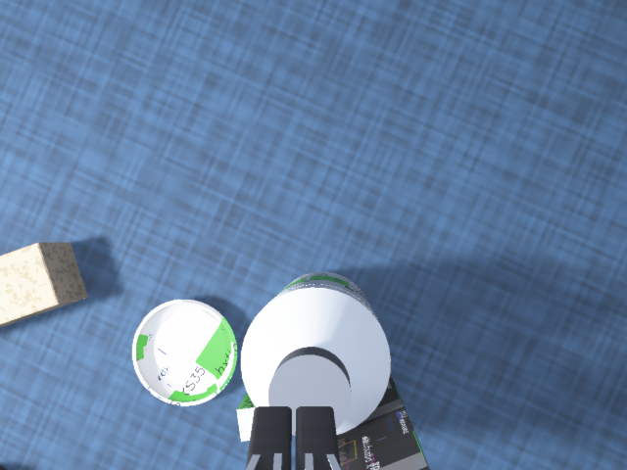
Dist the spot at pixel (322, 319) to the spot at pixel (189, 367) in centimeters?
16 cm.

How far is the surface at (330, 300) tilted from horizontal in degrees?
55 degrees.

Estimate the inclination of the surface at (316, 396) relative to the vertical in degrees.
90 degrees.

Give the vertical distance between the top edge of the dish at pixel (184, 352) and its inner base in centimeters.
1 cm.

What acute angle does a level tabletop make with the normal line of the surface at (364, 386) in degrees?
35 degrees.

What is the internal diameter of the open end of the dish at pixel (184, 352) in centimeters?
7 cm.

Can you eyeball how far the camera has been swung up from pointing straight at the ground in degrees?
3 degrees.

